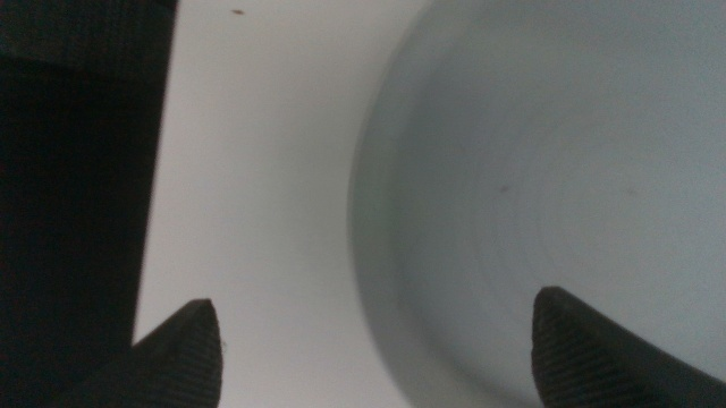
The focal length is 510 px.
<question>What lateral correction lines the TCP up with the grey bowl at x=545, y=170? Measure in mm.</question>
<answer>right 58 mm</answer>
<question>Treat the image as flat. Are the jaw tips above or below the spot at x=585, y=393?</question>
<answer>above</answer>
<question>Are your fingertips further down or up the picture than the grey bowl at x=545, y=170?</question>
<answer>down</answer>
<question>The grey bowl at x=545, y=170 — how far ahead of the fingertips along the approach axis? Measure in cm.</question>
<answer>6.7 cm</answer>
